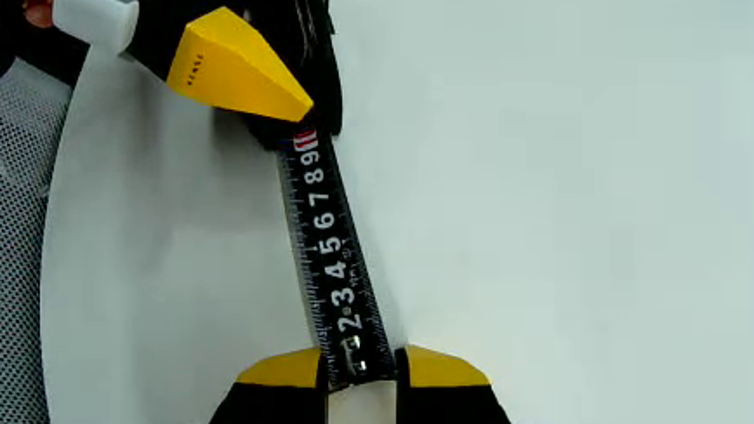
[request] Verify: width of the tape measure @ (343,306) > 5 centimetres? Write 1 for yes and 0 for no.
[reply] 0
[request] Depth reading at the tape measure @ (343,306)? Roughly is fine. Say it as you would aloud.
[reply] eleven centimetres
